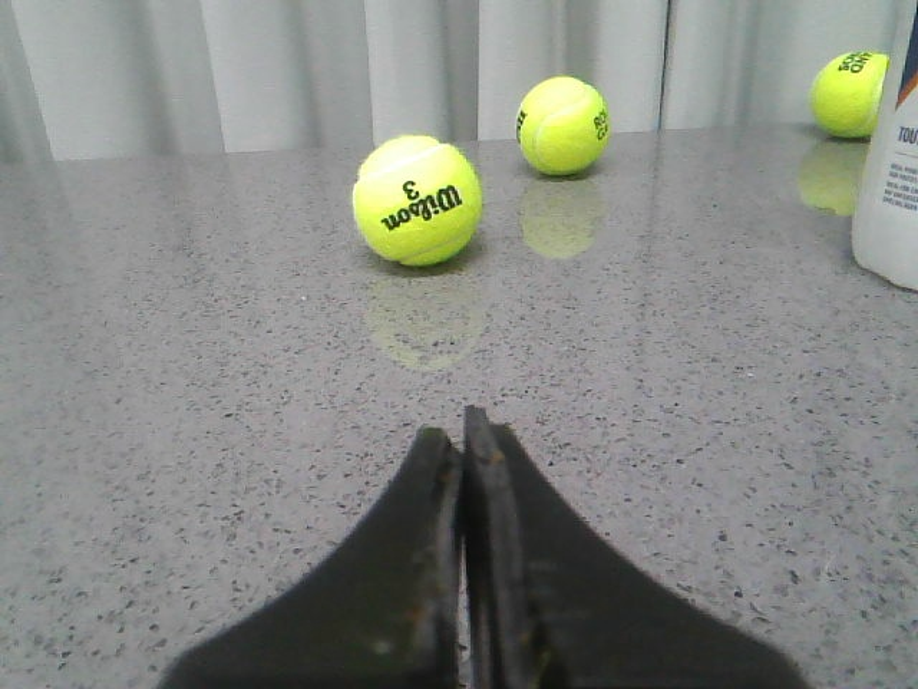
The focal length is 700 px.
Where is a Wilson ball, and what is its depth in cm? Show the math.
Location: (418, 198)
Opposite edges: (353, 200), (482, 200)
Size in pixels = 482 - 353 = 129 px
Actual size ~ 6.5 cm
Depth = focal length * actual size / size in pixels = 700 * 6.5 / 129 = 35.3 cm
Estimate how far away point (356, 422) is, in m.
0.25
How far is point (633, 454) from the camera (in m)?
0.23
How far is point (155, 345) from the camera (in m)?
0.31
